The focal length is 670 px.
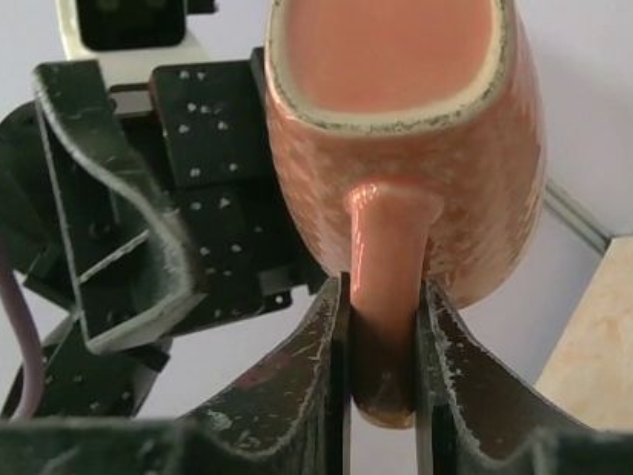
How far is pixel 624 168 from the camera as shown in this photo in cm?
83.2

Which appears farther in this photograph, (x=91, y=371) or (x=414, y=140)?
(x=91, y=371)

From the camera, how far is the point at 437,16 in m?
0.11

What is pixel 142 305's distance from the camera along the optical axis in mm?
214

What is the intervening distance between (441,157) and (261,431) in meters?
0.06

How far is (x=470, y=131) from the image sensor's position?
108 millimetres

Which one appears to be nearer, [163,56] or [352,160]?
[352,160]

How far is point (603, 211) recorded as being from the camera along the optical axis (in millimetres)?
948

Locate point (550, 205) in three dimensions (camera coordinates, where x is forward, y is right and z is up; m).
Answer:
(0.981, 0.360, 0.049)

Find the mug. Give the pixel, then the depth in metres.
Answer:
(394, 28), 0.108 metres

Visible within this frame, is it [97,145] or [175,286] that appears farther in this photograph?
[97,145]

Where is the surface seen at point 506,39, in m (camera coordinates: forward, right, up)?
(0.106, 0.032, 0.033)

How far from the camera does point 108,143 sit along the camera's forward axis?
217mm

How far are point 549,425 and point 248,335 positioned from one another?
0.80 m

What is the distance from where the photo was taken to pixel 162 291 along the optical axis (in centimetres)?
19.1

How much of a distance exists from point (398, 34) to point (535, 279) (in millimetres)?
930

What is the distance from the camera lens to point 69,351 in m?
0.33

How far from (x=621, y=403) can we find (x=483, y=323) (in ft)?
0.84
